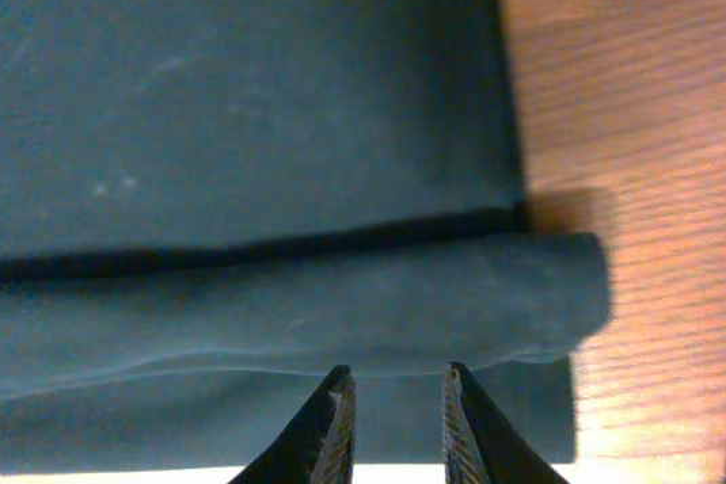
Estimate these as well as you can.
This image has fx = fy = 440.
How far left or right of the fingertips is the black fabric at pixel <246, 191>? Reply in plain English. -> The lateral move that lines the hand up with the black fabric at pixel <246, 191> is 5.2 centimeters left.
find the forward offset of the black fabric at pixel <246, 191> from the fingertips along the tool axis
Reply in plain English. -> Moving straight along its axis, the tool tip reaches the level of the black fabric at pixel <246, 191> after 7.0 centimeters.
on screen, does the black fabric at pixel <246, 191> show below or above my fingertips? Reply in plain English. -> The black fabric at pixel <246, 191> appears above the fingertips in the shot.
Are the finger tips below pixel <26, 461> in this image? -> No.
